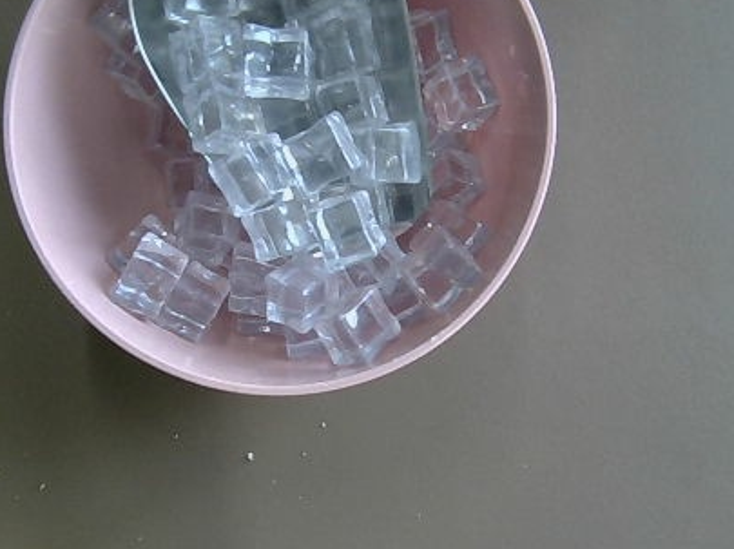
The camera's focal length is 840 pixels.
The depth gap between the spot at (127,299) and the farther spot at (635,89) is 84 mm.
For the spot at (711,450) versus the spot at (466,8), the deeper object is the spot at (711,450).
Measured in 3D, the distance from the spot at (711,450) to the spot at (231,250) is 240 mm.
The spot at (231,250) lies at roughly 344 mm from the camera.
